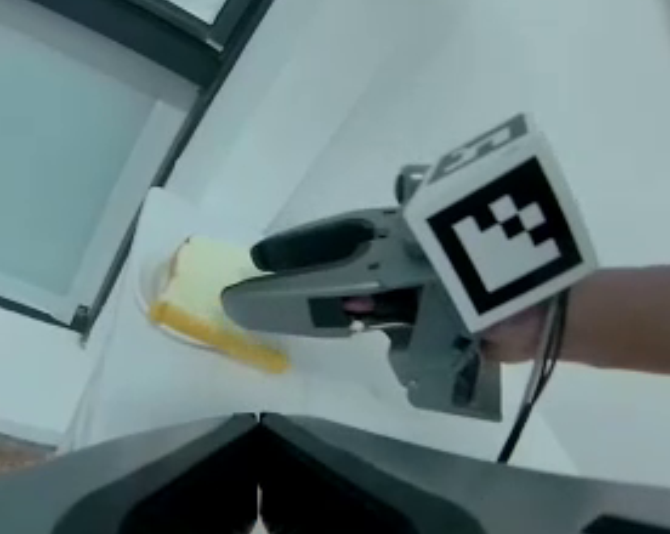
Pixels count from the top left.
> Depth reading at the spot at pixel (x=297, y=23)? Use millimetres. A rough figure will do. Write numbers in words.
three hundred ninety-five millimetres
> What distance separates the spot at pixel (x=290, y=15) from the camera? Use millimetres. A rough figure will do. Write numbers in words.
four hundred twenty-four millimetres
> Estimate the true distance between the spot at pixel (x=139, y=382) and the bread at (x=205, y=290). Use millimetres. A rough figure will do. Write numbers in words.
ninety-one millimetres
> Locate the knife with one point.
not in the image
